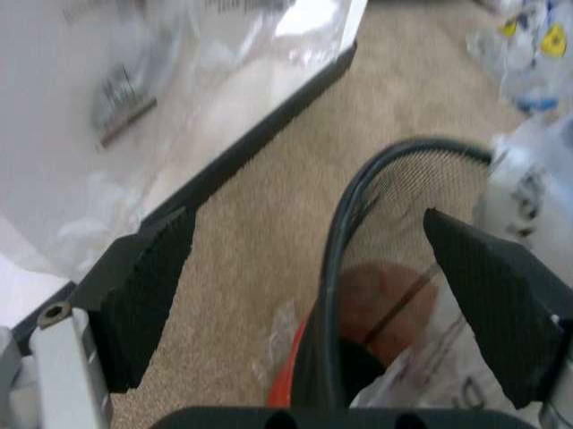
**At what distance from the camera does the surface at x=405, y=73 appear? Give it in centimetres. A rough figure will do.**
76 cm

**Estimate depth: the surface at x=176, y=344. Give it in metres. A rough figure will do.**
0.34 m

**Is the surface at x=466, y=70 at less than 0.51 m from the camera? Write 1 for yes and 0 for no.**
0

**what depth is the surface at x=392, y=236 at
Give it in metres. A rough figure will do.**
0.24 m

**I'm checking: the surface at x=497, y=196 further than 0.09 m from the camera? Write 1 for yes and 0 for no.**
1

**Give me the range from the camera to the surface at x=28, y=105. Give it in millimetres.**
113 mm

